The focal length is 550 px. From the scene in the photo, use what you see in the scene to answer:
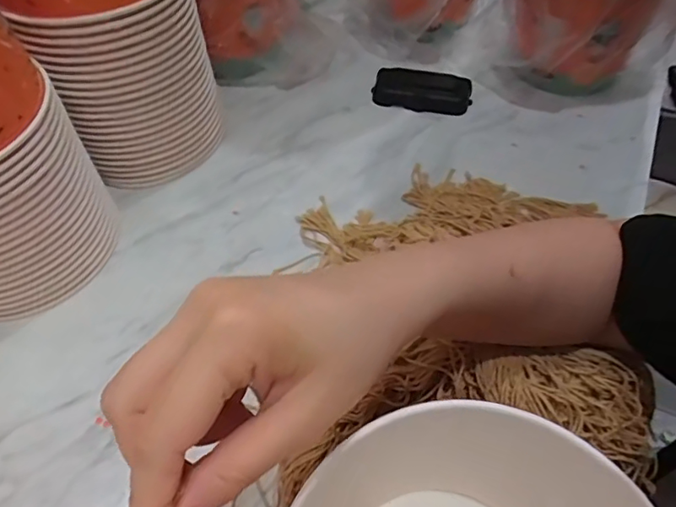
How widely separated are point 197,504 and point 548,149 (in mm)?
492

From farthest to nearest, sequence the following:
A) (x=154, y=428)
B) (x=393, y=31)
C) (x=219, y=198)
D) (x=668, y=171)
(x=668, y=171) → (x=393, y=31) → (x=219, y=198) → (x=154, y=428)

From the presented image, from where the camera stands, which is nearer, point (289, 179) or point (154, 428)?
point (154, 428)

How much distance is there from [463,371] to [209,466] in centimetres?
20.1

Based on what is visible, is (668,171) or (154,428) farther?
(668,171)

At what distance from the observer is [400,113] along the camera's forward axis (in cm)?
61.6

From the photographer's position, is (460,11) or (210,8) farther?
(460,11)

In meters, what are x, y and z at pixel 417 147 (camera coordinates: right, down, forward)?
(0.082, -0.110, 0.568)

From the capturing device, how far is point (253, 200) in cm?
53.8

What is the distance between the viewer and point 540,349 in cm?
36.9

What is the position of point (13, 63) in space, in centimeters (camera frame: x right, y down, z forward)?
(-21.7, -12.7, 37.1)

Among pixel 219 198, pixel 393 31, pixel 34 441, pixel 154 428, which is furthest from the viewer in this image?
pixel 393 31

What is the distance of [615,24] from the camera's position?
525 millimetres

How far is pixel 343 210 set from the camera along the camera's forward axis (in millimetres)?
529

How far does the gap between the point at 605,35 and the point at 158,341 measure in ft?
1.743

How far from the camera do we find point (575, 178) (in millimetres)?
543

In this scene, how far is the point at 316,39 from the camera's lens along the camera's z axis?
64.5cm

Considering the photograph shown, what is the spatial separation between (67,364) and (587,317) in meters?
0.388

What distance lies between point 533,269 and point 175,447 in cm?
21.2

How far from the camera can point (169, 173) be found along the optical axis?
55.1cm

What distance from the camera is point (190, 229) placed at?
0.512 meters

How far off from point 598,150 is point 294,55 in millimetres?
349

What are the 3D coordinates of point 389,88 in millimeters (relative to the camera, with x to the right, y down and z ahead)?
(58, -185, 614)
